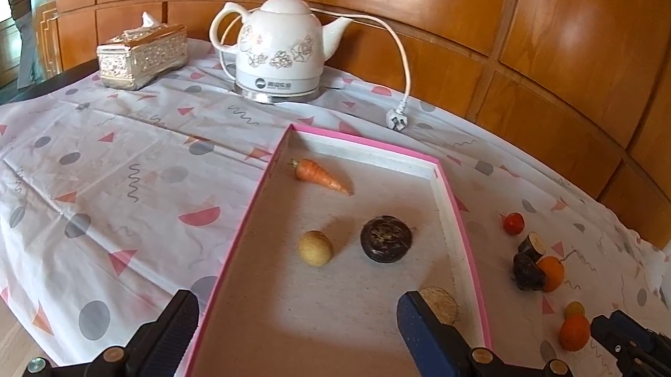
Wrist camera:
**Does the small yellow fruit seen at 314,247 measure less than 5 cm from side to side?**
Yes

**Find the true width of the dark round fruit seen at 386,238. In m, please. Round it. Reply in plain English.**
The span of the dark round fruit seen at 386,238 from edge to edge is 0.04 m.

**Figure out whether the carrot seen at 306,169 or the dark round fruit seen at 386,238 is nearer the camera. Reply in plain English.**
Comparing the dark round fruit seen at 386,238 and the carrot seen at 306,169, the smaller distance from the camera belongs to the dark round fruit.

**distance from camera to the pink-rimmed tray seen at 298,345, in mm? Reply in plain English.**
The pink-rimmed tray seen at 298,345 has a depth from the camera of 178 mm.

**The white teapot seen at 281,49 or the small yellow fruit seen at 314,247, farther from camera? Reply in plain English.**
In terms of distance to the camera, between the white teapot seen at 281,49 and the small yellow fruit seen at 314,247 the larger belongs to the white teapot.

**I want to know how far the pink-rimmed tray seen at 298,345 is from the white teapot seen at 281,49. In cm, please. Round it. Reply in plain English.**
The distance from the pink-rimmed tray seen at 298,345 to the white teapot seen at 281,49 is 39 cm.

